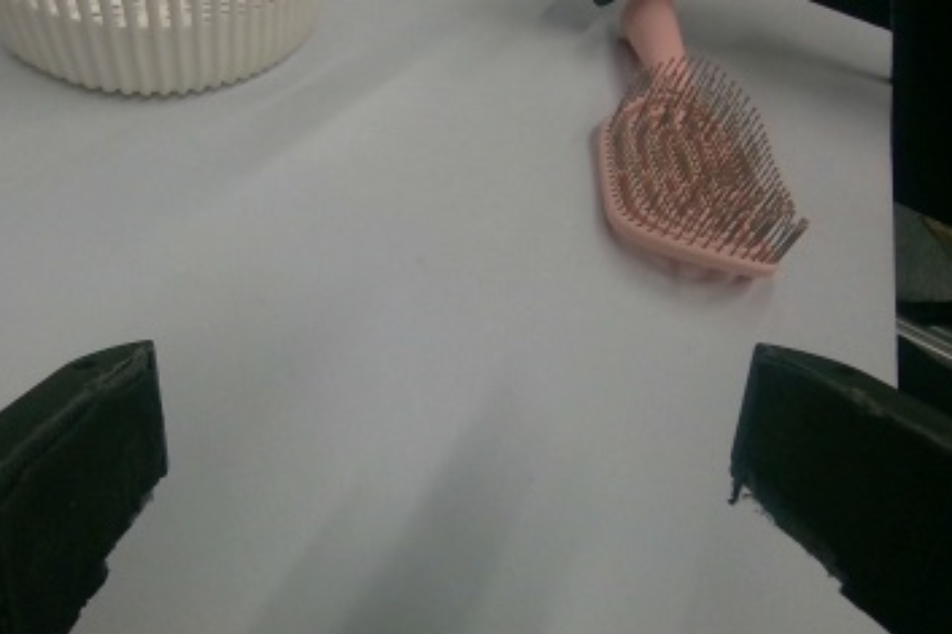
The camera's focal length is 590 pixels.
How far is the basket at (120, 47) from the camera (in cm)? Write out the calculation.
Real size ≈ 12.0 cm
Opposite edges: (6, 47), (298, 47)
Size in pixels = 298 - 6 = 292 px
Depth = focal length · real size / size in pixels = 590 · 12.0 / 292 = 24.2 cm
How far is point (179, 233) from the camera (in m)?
0.20
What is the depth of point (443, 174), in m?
0.25
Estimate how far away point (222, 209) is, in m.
0.22
